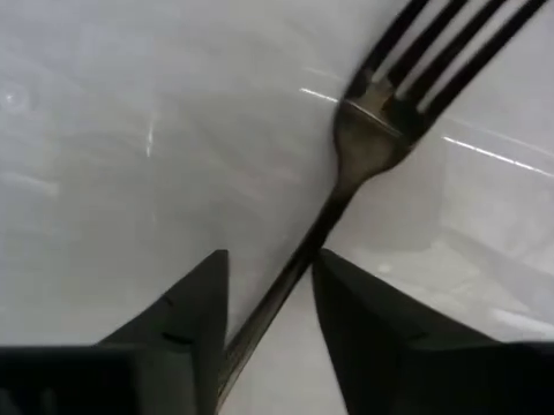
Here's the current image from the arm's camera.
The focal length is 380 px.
**Question:** What depth does the camera see the dark fork seen at [373, 115] at?
**Answer:** 3.8 inches

**Question:** farther from camera: the spot at [230, 264] than the spot at [109, 44]?
**Answer:** yes

**Question:** Work out how far the spot at [230, 264] is from the dark fork seen at [373, 115].
**Answer:** 2.1 inches

**Question:** Of the two, the spot at [362, 377] and the spot at [338, 241], which is closest to the camera?
**Answer:** the spot at [362, 377]

**Question:** How far is it from the spot at [362, 377] over to the spot at [239, 76]?
**Answer:** 2.8 inches

**Question:** Not the pixel distance, the real one: how far is the spot at [100, 104] from the spot at [104, 38]?
**Answer:** 0.6 inches

**Question:** Please report the distance between the lens and the spot at [104, 38].
**Answer:** 3.3 inches

**Question:** I'd like to know the distance between the spot at [109, 44] and the spot at [338, 241].
**Answer:** 3.0 inches

